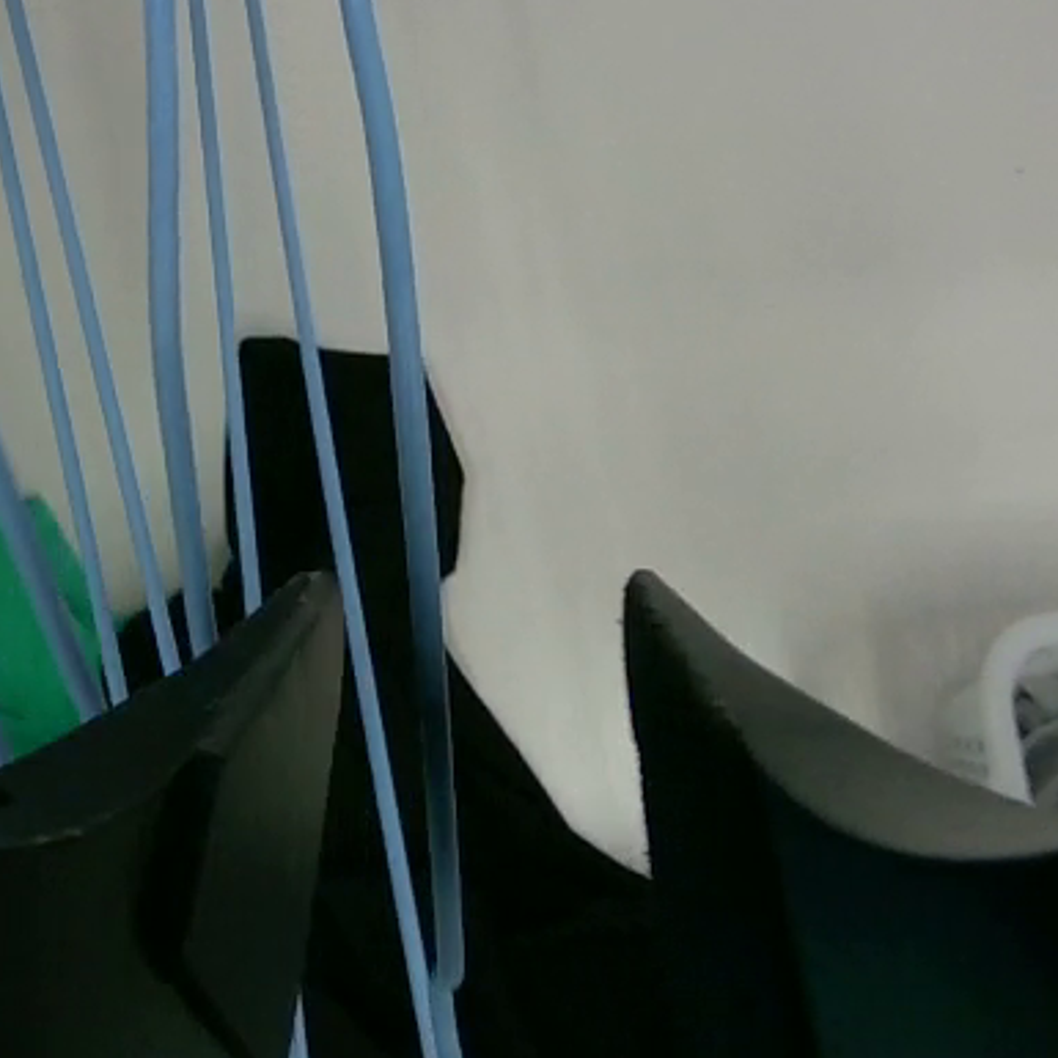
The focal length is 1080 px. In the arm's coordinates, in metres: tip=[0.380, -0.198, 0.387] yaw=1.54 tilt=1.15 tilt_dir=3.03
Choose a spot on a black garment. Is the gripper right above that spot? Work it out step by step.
Black garment: at (559, 998)
Spot straight below the gripper: (338, 712)
Error right in the picture ≈ 0.100 m
Error up in the picture ≈ -0.123 m
Picture right, in the arm's axes = (cos(yaw), sin(yaw)) = (cos(1.54), sin(1.54)) = (0.031, 1.000)
Picture up, in the arm's axes = (-sin(yaw), cos(yaw)) = (-1.000, 0.031)
Move = error right × picture right + error up × picture up = 0.100 × (0.031, 1.000) + (-0.123) × (-1.000, 0.031) = (0.126, 0.096) m
New position = tip + move = (0.380, -0.198) + (0.126, 0.096) = (0.506, -0.102) m
Distance to move = √(0.126² + 0.096²) = 0.158 m
Lined up (within 0.02 m)? 0.158 ≥ 0.02, so no
